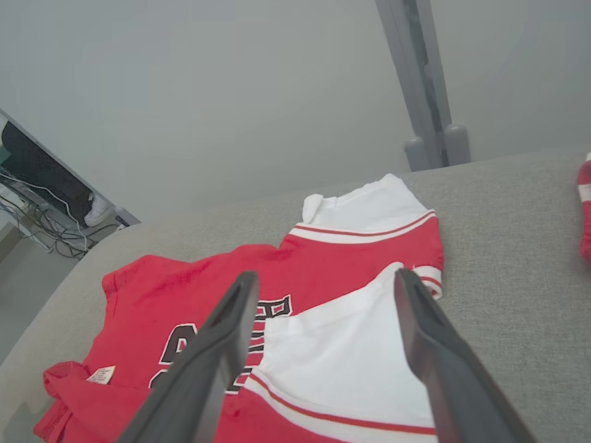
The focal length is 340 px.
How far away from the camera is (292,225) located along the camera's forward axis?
40.6 centimetres

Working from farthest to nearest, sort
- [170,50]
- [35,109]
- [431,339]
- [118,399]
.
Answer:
[35,109]
[170,50]
[118,399]
[431,339]

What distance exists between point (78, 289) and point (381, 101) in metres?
0.610

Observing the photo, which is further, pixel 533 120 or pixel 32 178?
pixel 32 178

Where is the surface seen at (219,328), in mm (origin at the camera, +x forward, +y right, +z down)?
(82, -19, 27)

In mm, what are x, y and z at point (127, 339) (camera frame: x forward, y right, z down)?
(384, -191, 134)

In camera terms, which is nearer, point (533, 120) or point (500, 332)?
point (500, 332)

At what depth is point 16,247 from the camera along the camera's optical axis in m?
1.988

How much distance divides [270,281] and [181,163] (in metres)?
0.637

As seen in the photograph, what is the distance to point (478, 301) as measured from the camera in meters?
0.227

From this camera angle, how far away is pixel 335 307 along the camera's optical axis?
0.267 meters

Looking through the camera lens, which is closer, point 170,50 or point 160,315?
point 160,315

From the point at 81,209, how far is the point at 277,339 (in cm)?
154.3

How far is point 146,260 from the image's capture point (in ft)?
1.441

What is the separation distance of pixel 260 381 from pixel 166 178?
80.6 centimetres

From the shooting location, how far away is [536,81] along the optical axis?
493 millimetres

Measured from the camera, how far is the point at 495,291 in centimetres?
22.6

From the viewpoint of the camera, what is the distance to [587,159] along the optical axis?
0.827 feet

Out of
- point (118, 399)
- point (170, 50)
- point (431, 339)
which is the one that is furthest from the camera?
point (170, 50)

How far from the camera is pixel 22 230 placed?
155.3 centimetres

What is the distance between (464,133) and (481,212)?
14.21 inches

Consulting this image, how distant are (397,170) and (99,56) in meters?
0.637

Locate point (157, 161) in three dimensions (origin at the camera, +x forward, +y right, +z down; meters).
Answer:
(0.905, -0.352, -0.151)
